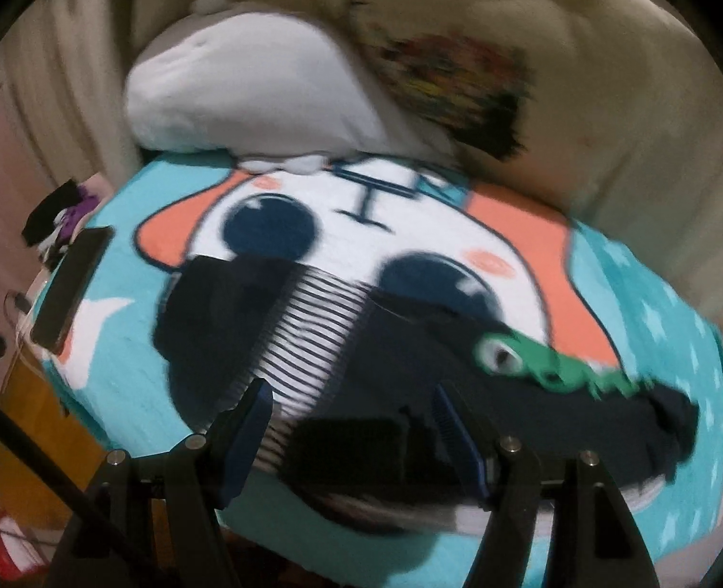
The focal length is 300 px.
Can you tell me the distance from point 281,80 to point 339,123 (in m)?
0.078

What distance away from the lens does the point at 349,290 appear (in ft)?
0.664

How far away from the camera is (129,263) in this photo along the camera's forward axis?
0.222 metres

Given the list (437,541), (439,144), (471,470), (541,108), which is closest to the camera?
(471,470)

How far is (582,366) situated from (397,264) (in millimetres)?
178

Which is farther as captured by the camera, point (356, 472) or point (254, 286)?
point (254, 286)

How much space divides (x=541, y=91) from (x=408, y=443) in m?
0.290

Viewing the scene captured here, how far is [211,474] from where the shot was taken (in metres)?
0.059

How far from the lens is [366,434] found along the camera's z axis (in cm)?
15.9

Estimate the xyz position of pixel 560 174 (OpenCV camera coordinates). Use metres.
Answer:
(0.218, -0.132, 0.248)

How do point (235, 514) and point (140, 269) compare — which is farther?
point (140, 269)

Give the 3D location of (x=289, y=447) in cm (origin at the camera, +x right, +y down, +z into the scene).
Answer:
(-4.2, 9.1, 15.3)

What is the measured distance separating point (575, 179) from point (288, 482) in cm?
38.2

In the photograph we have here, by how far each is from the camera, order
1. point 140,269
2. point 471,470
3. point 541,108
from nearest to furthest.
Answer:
point 471,470 < point 541,108 < point 140,269

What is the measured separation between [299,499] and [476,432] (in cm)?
12.4

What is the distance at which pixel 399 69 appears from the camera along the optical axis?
0.222 metres

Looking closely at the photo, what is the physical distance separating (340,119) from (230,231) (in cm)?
15.9

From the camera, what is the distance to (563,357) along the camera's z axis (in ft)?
0.598

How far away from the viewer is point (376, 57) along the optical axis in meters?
0.223

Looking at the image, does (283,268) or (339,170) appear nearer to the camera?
(283,268)

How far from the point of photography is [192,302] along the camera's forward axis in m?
0.169

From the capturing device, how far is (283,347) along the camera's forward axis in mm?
176

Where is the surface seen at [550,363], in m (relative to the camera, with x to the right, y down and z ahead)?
(0.136, 0.048, 0.174)
